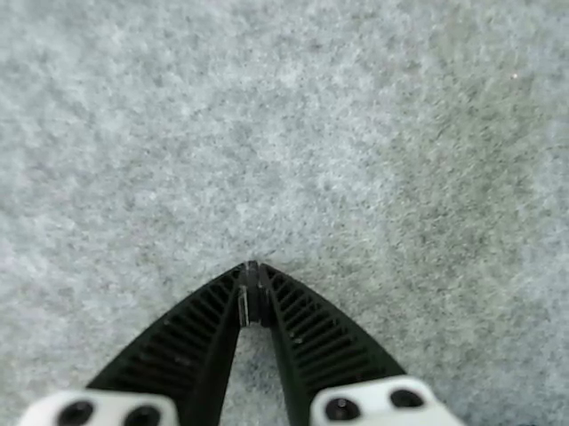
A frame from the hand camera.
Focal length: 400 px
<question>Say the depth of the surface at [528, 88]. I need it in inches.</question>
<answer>5.7 inches</answer>
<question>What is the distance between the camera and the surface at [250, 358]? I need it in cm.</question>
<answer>15.9 centimeters</answer>
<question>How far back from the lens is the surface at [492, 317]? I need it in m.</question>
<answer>0.157 meters</answer>
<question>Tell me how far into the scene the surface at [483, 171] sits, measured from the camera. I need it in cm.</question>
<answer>14.9 centimeters</answer>
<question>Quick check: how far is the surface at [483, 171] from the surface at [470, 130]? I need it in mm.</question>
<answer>16 millimeters</answer>
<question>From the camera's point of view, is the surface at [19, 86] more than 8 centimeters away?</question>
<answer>yes</answer>
